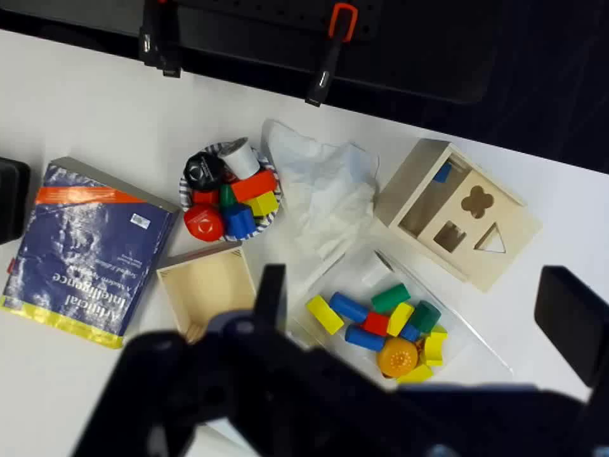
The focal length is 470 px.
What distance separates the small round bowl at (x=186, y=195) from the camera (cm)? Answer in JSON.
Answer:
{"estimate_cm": 67.7}
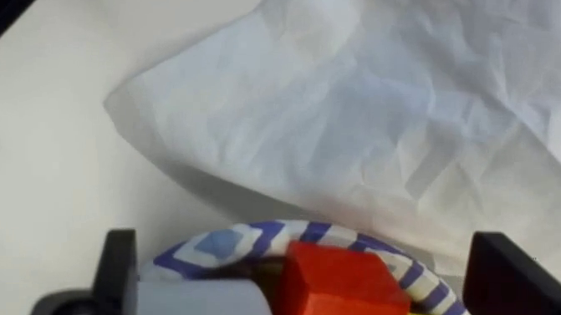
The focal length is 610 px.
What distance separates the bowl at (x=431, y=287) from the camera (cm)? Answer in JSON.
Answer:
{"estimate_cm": 19.6}
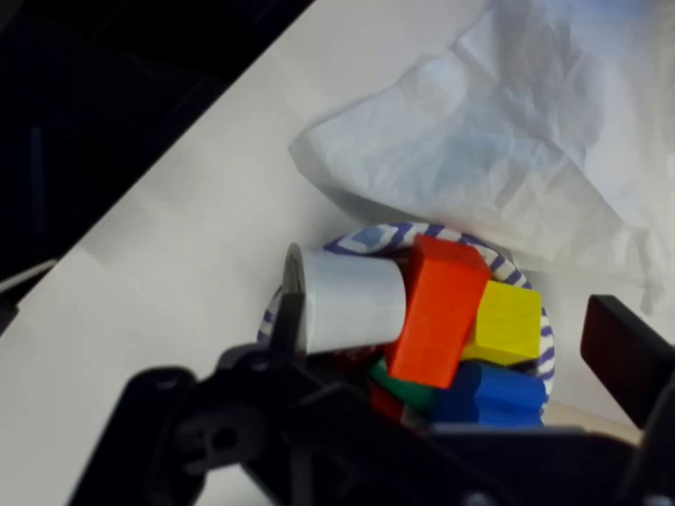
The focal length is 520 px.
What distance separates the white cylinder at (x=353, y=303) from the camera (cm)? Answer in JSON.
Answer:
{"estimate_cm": 19.4}
